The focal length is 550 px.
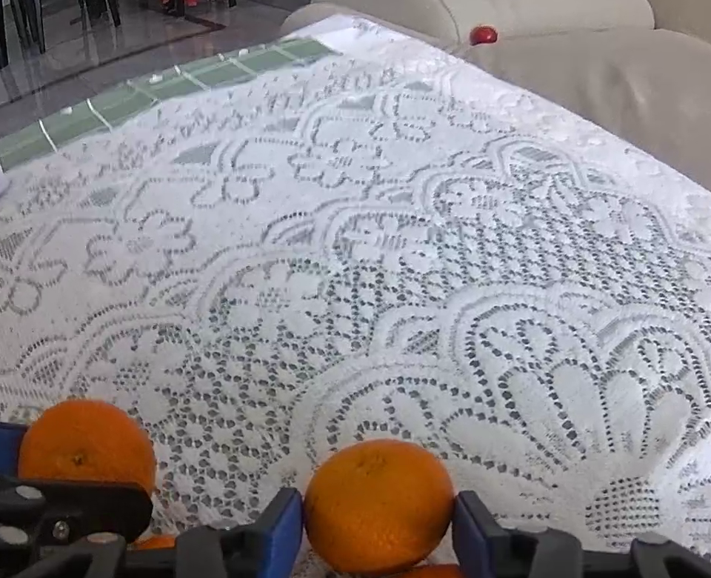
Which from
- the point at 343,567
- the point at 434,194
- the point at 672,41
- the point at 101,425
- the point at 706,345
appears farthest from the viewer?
the point at 672,41

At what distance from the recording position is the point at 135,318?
25.4 centimetres

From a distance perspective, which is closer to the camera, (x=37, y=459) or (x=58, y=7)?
(x=37, y=459)

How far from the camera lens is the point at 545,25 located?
0.711 metres

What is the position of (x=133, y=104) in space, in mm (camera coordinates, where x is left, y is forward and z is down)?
(197, 452, -170)

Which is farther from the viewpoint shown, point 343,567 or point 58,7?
point 58,7

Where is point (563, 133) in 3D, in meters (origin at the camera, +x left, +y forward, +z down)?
(-0.161, 0.406, -0.127)

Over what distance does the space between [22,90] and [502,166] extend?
88.15 inches

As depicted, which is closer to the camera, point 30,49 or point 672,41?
point 672,41

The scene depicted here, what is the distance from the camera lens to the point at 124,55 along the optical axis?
1992mm

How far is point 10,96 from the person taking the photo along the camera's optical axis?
6.074ft

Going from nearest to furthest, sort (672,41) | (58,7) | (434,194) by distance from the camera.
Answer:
(434,194), (672,41), (58,7)

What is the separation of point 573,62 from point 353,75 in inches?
10.35

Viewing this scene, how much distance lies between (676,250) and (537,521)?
211mm

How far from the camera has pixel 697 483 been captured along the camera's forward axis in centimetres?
18.4

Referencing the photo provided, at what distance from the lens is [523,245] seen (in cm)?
29.6

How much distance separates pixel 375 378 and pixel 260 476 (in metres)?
0.063

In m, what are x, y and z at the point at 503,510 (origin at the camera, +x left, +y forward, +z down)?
(-0.053, 0.181, 0.078)

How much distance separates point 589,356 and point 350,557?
0.157 meters

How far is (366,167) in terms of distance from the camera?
13.94 inches

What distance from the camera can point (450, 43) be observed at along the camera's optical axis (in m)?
0.650

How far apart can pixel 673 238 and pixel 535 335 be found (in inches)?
5.76

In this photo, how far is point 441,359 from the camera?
234mm
